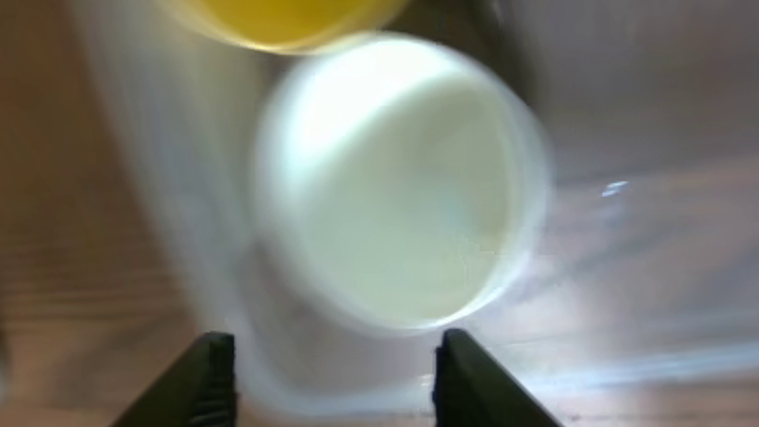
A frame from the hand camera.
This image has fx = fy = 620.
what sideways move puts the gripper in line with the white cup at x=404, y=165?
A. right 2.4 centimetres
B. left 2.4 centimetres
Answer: A. right 2.4 centimetres
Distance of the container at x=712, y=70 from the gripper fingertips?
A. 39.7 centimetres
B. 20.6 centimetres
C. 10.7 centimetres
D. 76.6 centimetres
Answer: B. 20.6 centimetres
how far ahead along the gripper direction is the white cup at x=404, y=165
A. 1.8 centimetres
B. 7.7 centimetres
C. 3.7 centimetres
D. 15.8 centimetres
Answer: B. 7.7 centimetres
